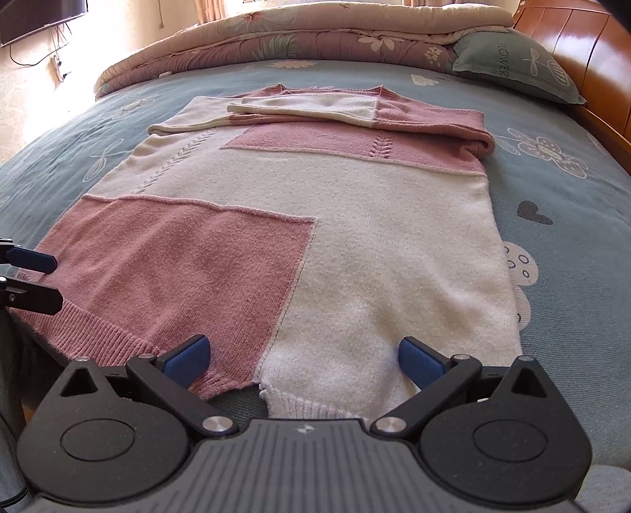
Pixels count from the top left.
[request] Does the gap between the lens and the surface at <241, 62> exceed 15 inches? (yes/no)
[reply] Yes.
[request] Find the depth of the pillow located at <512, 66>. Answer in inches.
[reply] About 20.3 inches.
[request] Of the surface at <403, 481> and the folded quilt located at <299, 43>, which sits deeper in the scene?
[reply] The folded quilt located at <299, 43>.
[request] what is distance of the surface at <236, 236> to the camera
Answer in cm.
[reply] About 20.6 centimetres.
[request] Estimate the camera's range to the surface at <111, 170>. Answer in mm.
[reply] About 310 millimetres.
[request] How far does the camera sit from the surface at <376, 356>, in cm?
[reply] About 14.5 centimetres.
